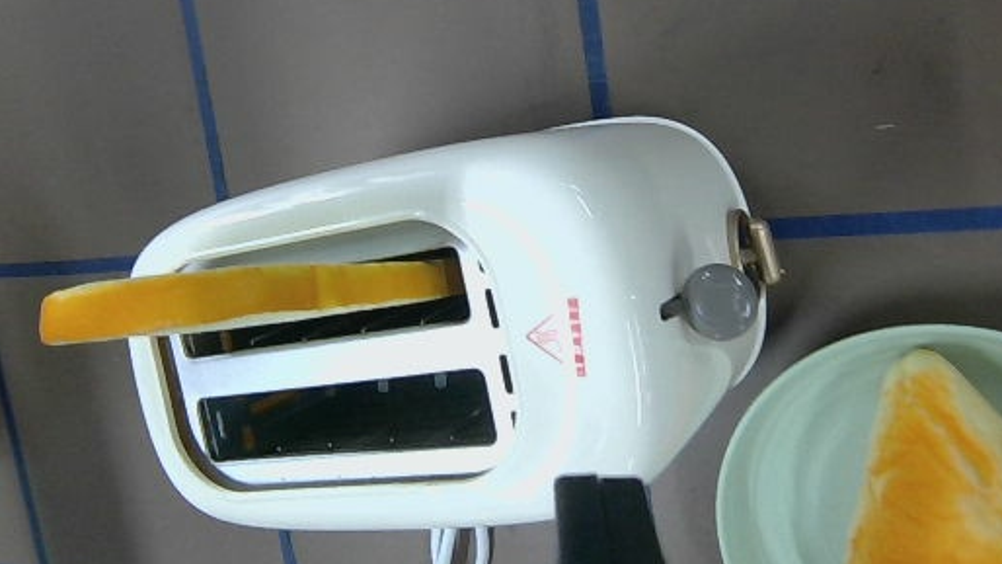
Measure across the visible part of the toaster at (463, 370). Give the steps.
Actual size: about 12.7 cm
Edges: (427, 150), (489, 524)
Size in pixels = sqrt((489 - 427)^2 + (524 - 150)^2) = 379 px
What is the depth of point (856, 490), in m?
0.421
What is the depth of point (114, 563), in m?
0.652
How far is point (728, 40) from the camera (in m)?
0.408
